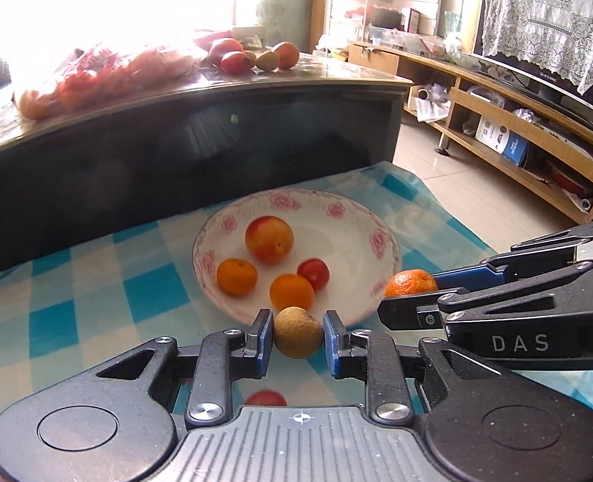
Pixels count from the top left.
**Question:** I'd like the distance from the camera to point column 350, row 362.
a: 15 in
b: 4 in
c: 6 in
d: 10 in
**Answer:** b: 4 in

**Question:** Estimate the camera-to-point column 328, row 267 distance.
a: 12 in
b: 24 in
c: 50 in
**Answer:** a: 12 in

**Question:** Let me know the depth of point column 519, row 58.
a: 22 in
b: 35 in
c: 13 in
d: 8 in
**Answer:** b: 35 in

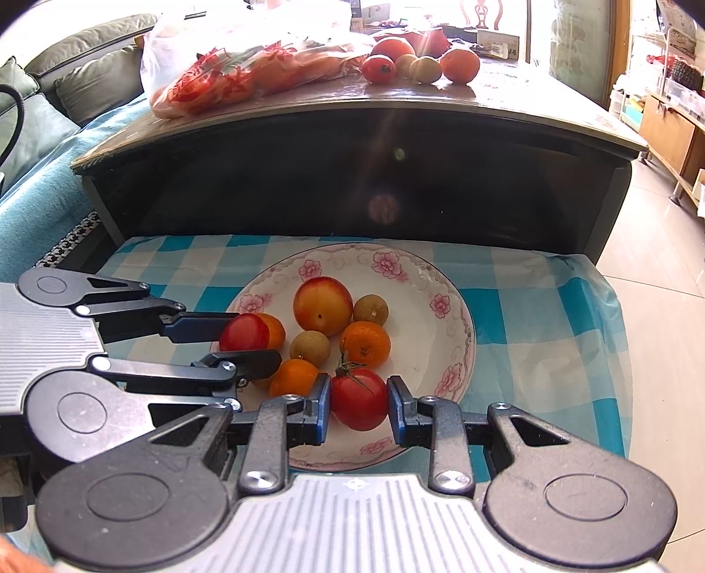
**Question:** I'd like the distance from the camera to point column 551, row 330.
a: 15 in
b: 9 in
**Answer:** b: 9 in

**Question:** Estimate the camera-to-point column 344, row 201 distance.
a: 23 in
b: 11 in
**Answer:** b: 11 in

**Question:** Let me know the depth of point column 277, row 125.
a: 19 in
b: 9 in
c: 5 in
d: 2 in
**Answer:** b: 9 in

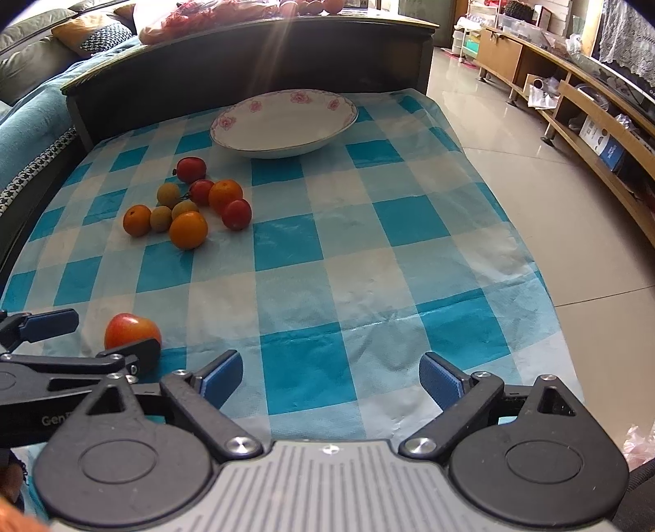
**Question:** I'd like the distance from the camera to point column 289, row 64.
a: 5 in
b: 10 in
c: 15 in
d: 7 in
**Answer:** c: 15 in

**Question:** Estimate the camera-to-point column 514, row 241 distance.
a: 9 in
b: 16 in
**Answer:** a: 9 in

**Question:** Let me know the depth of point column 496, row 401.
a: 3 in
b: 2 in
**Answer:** a: 3 in

